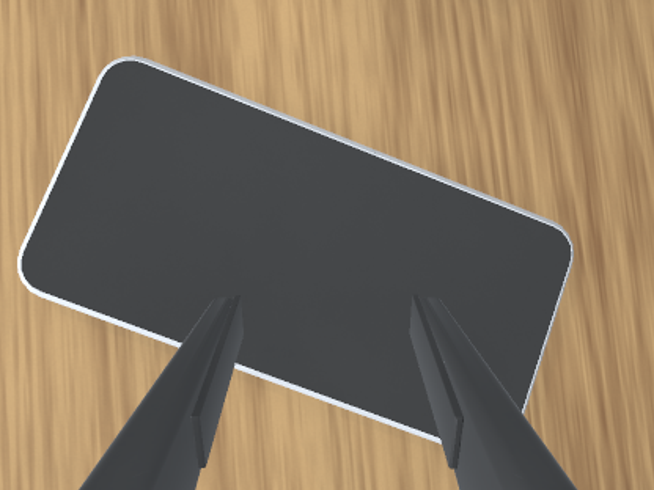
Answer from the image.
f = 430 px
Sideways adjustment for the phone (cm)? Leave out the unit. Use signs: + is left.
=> 1.1
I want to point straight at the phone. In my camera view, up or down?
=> up
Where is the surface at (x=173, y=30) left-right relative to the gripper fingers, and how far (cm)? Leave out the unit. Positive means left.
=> 4.8
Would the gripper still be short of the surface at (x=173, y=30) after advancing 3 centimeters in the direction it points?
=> Yep
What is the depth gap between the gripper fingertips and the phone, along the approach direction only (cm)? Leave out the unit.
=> 1.9
